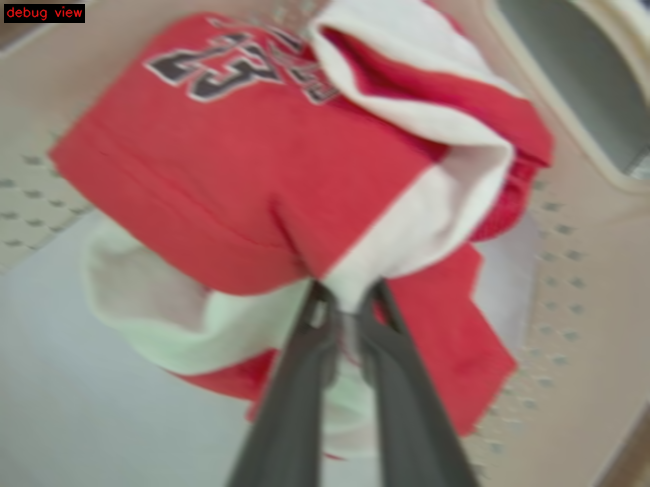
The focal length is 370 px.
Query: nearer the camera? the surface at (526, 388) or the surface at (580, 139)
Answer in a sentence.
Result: Measured from the camera, the closer of the surface at (526, 388) and the surface at (580, 139) is the surface at (580, 139).
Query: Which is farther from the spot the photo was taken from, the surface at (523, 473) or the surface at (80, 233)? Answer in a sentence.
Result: Between the surface at (523, 473) and the surface at (80, 233), the more distant from the lens is the surface at (80, 233).
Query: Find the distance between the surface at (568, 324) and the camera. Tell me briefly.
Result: The scene depth at the surface at (568, 324) is 15.8 cm.
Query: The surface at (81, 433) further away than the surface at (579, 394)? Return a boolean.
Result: True
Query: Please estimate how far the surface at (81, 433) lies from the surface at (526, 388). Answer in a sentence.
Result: Between the surface at (81, 433) and the surface at (526, 388), the distance is 20.6 cm.
